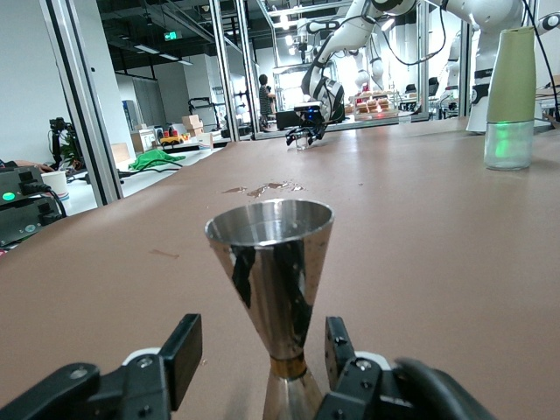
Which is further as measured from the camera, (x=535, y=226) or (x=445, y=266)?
(x=535, y=226)

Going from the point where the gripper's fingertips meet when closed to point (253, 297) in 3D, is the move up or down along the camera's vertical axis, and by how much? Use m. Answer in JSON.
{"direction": "up", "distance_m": 0.034}

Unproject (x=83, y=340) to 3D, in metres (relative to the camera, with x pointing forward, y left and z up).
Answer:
(0.265, 0.157, -0.100)

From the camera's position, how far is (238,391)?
199 millimetres

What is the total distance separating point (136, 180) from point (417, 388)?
3.671 feet

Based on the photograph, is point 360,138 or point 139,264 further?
point 360,138

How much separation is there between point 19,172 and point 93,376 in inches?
25.28

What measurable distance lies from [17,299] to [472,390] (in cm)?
41.1

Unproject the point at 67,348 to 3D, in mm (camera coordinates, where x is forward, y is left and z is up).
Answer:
(258, 165, -104)

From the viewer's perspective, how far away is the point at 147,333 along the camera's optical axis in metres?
0.265

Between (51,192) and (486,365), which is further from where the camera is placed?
(51,192)

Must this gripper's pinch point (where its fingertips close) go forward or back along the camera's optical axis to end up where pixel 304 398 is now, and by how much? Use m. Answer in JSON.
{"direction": "back", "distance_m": 0.021}

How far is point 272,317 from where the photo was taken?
0.118 m

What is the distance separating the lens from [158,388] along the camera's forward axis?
94mm

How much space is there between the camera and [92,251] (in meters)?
0.460

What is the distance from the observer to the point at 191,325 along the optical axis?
0.477 ft

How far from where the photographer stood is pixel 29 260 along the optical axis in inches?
17.87

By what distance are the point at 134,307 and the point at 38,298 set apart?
12.2 centimetres

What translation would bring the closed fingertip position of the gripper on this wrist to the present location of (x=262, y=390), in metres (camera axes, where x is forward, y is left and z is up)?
(0.033, 0.001, -0.041)

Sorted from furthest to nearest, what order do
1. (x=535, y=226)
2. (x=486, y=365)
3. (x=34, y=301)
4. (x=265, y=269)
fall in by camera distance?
(x=535, y=226) → (x=34, y=301) → (x=486, y=365) → (x=265, y=269)

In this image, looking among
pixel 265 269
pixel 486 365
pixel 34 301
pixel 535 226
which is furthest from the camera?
pixel 535 226

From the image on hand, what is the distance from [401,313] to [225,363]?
0.131 meters

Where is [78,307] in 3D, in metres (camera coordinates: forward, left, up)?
(0.317, 0.193, -0.088)

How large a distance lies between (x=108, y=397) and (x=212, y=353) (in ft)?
0.446

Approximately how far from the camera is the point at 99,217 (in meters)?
0.619

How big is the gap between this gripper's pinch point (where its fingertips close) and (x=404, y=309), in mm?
137

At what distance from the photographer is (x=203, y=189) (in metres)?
0.760
